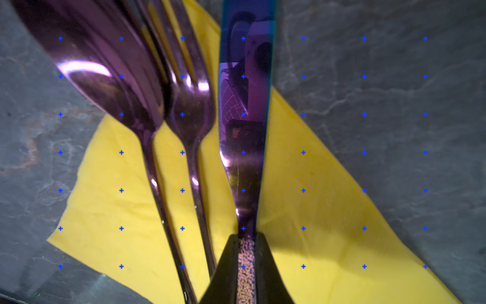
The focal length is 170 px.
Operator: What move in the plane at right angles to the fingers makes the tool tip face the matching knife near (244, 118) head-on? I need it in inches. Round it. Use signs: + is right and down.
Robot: (+0, -3)
